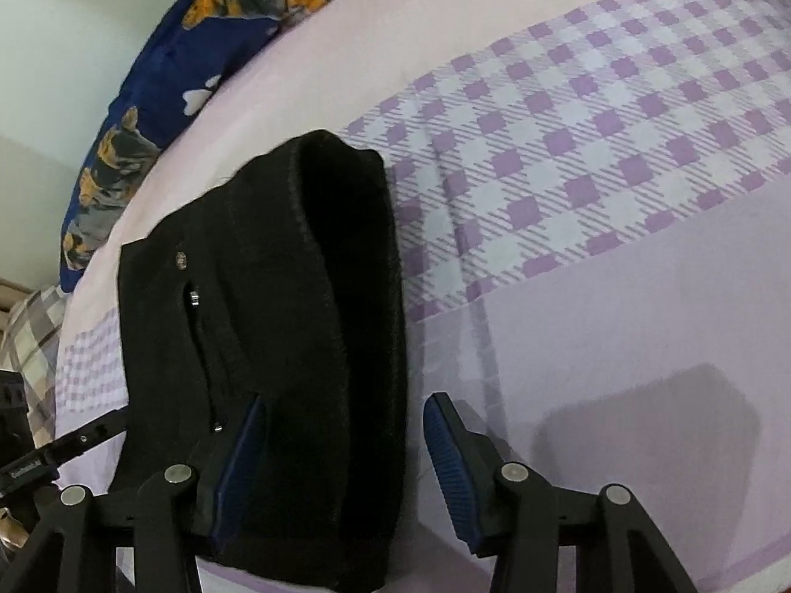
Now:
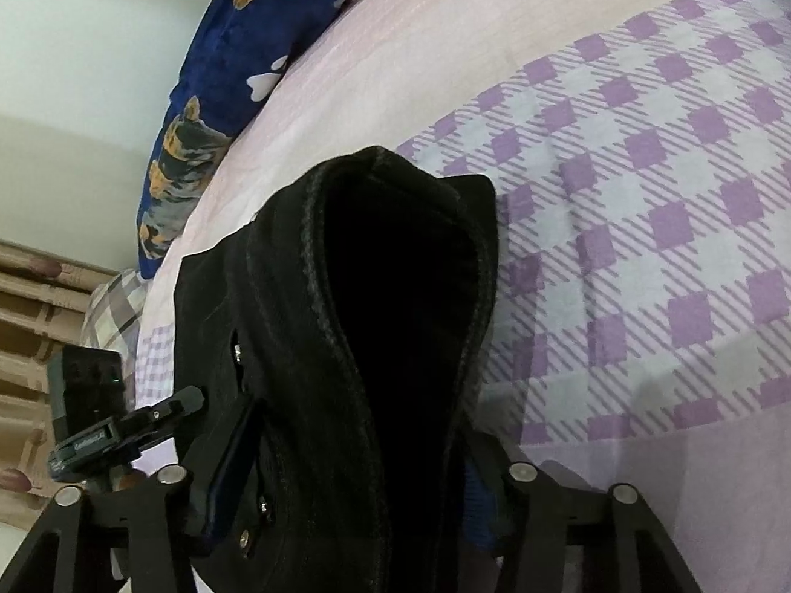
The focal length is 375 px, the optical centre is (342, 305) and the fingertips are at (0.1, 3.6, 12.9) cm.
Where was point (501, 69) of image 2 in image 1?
[396, 86]
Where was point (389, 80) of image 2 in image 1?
[307, 95]
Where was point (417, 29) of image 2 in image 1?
[333, 55]
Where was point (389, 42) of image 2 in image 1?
[309, 65]
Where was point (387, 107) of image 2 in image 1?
[303, 122]
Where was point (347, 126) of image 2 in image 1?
[267, 138]
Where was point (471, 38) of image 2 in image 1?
[375, 63]
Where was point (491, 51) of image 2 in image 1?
[390, 72]
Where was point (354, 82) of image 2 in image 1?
[276, 99]
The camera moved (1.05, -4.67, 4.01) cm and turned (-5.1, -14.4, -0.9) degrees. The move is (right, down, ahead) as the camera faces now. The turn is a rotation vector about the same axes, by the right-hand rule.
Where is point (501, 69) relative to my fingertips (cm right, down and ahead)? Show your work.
Match in image 1: (396, 86)
Lens distortion: too large to triangulate
Estimated depth: about 13.0 cm
Right of the camera: about 7.0 cm
Down from the camera: about -10.4 cm
Offset = (right, down, depth) - fingertips = (7.0, -10.4, 13.0) - (0.1, 3.6, 12.9) = (6.9, -14.0, 0.1) cm
Would closing now pinch that exact spot? no
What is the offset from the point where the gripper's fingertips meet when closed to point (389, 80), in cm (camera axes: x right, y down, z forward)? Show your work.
Match in image 1: (307, 95)
Lens distortion: significant, but it mostly cancels in the depth
Without the rotation = (307, 95) rotated by (5.1, 14.4, 0.9) degrees = (406, 46)
Shift in y = 46 - 80 = -34 px
Pixels from centre = 46 - 305 = -259 px
Depth = (focal length * move down - pixels from centre * move ahead) / shift = (375 * (-4.67) - (-259) * 4.01) / (-34) = (-1751.25 - (-1038.59)) / (-34) = -712.66 / (-34) = 21.0 cm
Right of the camera: about 3.0 cm
Down from the camera: about -14.6 cm
Offset = (right, down, depth) - fingertips = (3.0, -14.6, 21.0) - (0.1, 3.6, 12.9) = (2.9, -18.2, 8.1) cm
Would closing now pinch that exact spot? no
